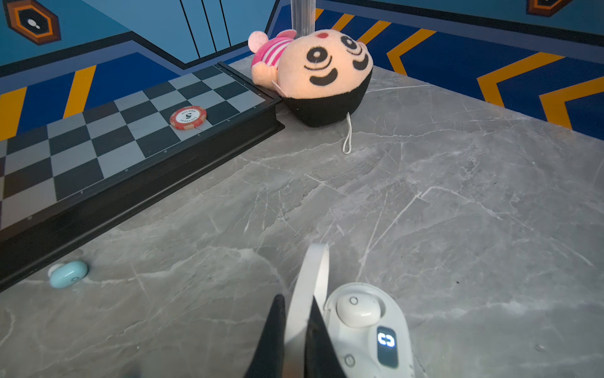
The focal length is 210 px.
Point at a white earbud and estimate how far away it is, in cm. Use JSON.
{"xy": [358, 309], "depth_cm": 10.3}
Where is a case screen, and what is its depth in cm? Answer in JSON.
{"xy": [386, 340], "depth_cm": 9.6}
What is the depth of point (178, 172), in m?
0.222
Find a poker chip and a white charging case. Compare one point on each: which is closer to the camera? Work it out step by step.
Poker chip: pixel (188, 117), depth ≈ 24.1 cm
White charging case: pixel (369, 330), depth ≈ 9.9 cm
Compare the depths: 9.9 < 24.1
Closer: white charging case
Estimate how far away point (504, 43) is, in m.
0.311
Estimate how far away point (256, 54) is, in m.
0.304
